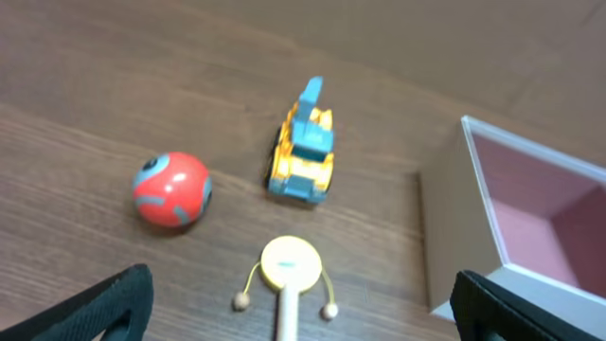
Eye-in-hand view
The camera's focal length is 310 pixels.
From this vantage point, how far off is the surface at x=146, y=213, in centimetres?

22.3 centimetres.

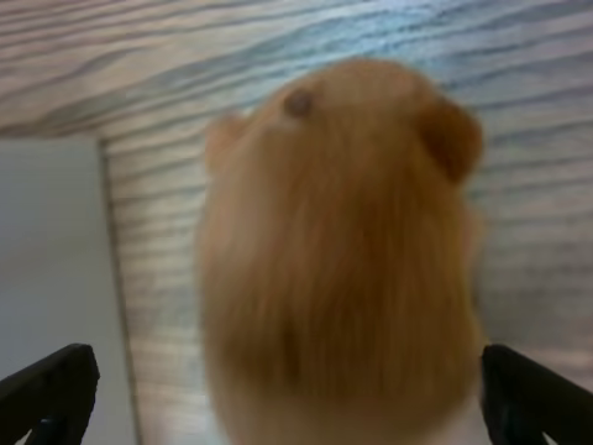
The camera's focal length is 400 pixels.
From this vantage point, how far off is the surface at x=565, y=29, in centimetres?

12.9 centimetres.

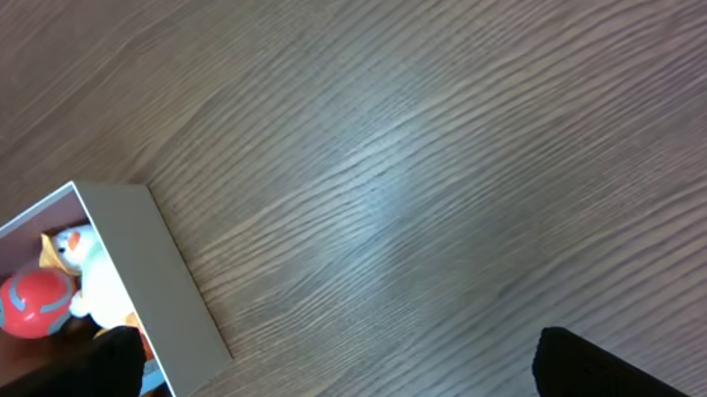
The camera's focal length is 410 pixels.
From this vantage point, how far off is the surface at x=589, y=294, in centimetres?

33.7 centimetres.

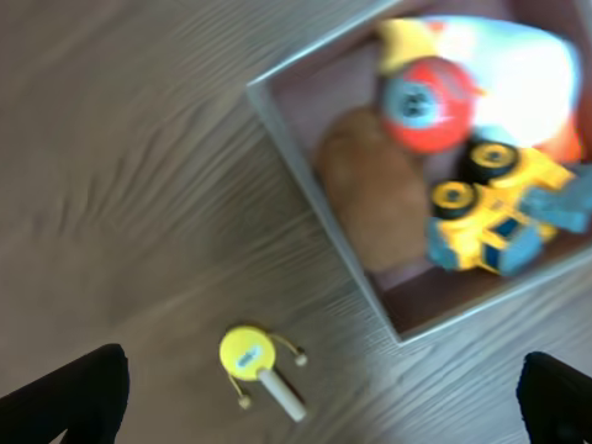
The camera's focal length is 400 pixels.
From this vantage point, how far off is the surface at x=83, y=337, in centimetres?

38.5 centimetres.

